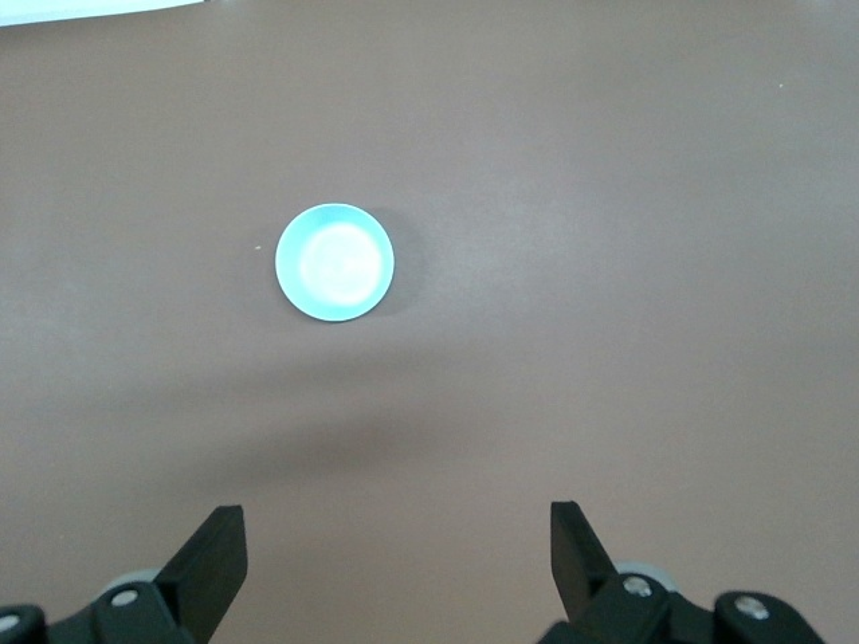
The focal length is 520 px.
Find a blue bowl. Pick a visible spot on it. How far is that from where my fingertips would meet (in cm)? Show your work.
Where the fingertips would meet: pixel (398, 513), depth ≈ 16.4 cm
Blue bowl: pixel (336, 251), depth ≈ 57.0 cm
Forward = object depth − fingertip depth = 57.0 − 16.4 = 40.6 cm
Right of the fingertips ≈ -9.5 cm
Down from the fingertips ≈ -13.9 cm
Distance = √(forward² + right² + down²) = √(40.6² + (-9.5)² + (-13.9)²) = 44.0 cm
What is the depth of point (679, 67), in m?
0.574
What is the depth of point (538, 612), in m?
0.599
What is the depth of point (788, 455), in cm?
59.9
